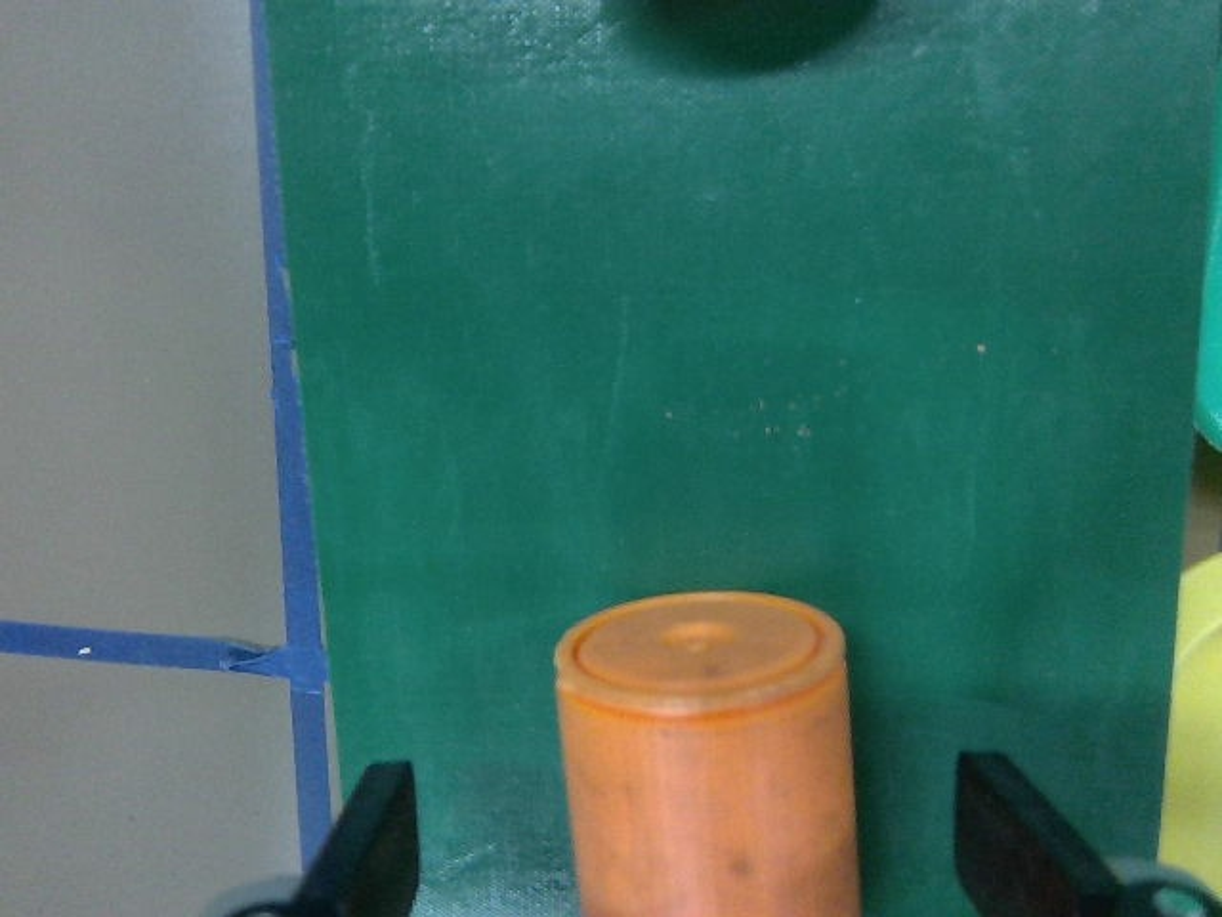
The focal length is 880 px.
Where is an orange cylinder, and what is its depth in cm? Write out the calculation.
Location: (701, 698)
Edge pixels: (565, 766), (849, 750)
Size in pixels = √((849 − 565)² + (766 − 750)²) = 284 px
Physical size ≈ 4.5 cm
Distance = focal length × physical size / size in pixels = 880 × 4.5 / 284 = 13.9 cm
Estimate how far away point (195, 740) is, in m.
0.257
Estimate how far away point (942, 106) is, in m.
0.135
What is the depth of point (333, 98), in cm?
14.4
